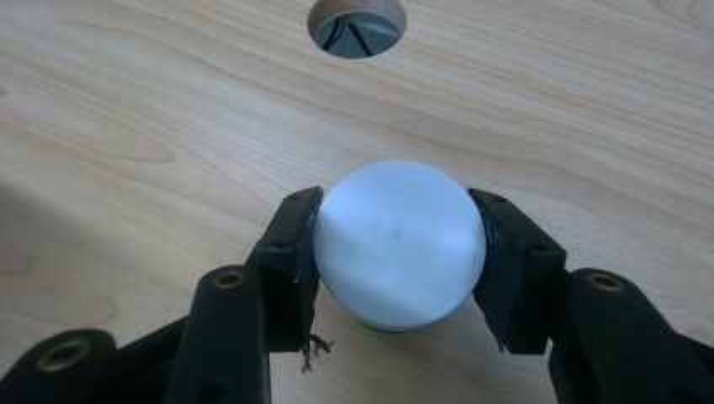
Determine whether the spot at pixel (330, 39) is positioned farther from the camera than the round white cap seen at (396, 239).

Yes.

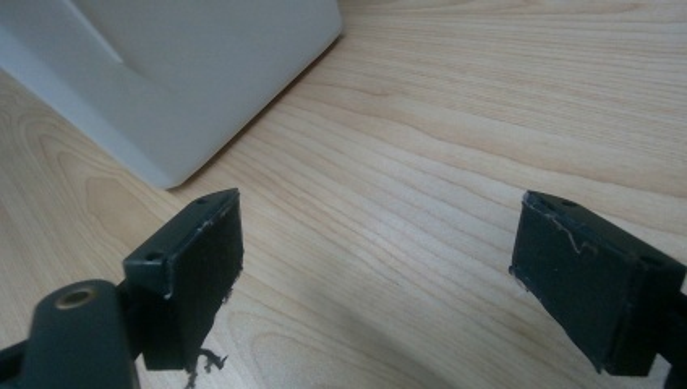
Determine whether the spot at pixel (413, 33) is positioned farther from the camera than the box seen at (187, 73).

Yes.

